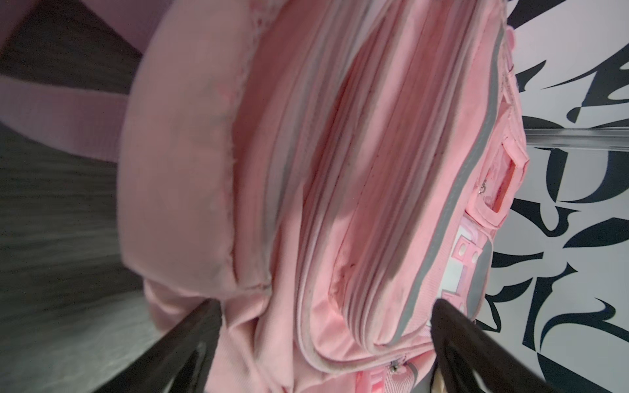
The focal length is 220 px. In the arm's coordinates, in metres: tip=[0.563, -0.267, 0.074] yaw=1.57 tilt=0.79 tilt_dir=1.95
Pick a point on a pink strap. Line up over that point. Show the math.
Pink strap: pixel (73, 119)
Where the gripper would land: (309, 306)
Offset right in the picture ≈ -0.063 m
Offset up in the picture ≈ 0.074 m
Picture right, in the arm's axes = (cos(yaw), sin(yaw)) = (cos(1.57), sin(1.57)) = (0.001, 1.000)
Picture up, in the arm's axes = (-sin(yaw), cos(yaw)) = (-1.000, 0.001)
Move = offset right × picture right + offset up × picture up = -0.063 × (0.001, 1.000) + 0.074 × (-1.000, 0.001) = (-0.074, -0.063) m
New position = tip + move = (0.563, -0.267) + (-0.074, -0.063) = (0.489, -0.330) m
Length of the move = √((-0.074)² + (-0.063)²) = 0.097 m
Lined up before the move (within 0.02 m)? 0.097 ≥ 0.02, so no
